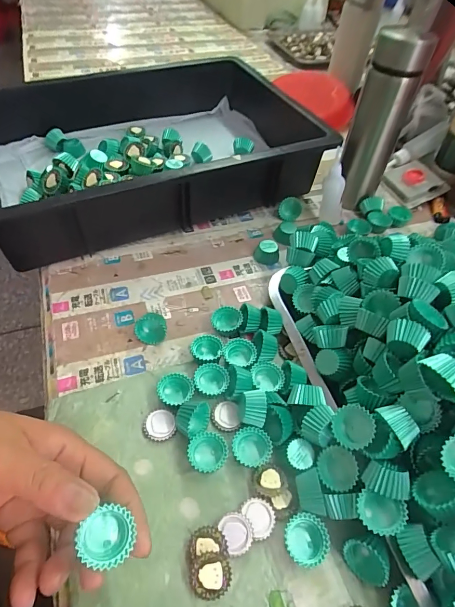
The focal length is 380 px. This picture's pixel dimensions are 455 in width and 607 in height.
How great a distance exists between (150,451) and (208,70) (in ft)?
1.941

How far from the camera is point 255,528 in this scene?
278 mm

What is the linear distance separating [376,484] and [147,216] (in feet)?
1.147

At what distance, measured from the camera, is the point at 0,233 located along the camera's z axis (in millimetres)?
368

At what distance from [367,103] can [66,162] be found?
39.3cm

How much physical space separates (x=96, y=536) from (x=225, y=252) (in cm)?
33.7

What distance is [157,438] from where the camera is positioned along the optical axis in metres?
0.320

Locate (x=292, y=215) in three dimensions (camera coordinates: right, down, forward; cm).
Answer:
(9.1, -12.4, 53.1)

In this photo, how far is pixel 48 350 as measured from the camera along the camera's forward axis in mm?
381

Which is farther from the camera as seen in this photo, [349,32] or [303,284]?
[349,32]

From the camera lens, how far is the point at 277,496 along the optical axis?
0.960ft

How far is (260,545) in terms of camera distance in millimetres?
278

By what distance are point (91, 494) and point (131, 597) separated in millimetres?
98

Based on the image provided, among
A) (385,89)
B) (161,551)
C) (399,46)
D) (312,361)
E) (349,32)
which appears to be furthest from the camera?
(349,32)

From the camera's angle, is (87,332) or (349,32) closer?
(87,332)

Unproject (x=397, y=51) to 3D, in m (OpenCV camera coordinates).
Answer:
(0.182, -0.271, 0.405)

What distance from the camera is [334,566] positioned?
0.274 meters

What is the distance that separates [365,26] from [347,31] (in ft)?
0.110

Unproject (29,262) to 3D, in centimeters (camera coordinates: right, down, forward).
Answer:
(-22.1, -4.6, 42.2)

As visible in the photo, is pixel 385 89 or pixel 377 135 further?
pixel 377 135

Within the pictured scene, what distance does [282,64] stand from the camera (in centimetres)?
96.6

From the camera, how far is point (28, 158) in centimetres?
57.9

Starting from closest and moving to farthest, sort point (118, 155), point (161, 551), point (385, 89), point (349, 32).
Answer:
point (161, 551) → point (385, 89) → point (118, 155) → point (349, 32)
